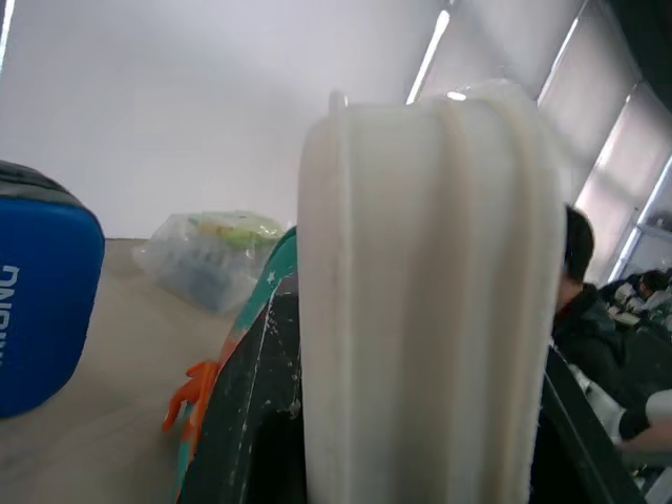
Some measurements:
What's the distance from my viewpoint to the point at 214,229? approx. 0.649 m
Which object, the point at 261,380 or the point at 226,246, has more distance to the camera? the point at 226,246
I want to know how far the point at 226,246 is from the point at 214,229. approx. 0.039 m
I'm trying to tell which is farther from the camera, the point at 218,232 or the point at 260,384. the point at 218,232
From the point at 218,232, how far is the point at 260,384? approx. 0.609 m
